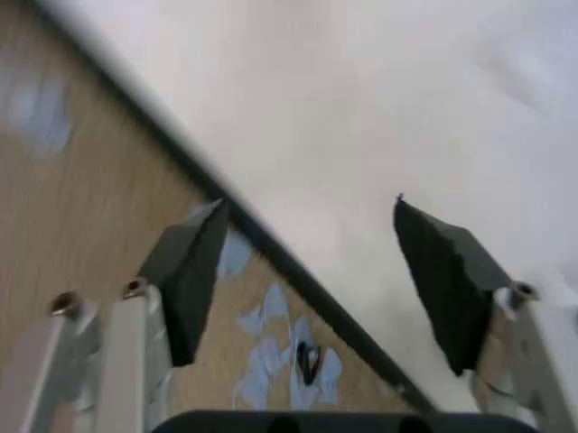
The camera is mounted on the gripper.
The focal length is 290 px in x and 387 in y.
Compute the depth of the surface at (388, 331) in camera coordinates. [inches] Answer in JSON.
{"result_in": 18.9}
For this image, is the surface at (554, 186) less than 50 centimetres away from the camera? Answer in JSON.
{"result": true}
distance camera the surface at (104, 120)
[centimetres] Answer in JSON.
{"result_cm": 38.3}
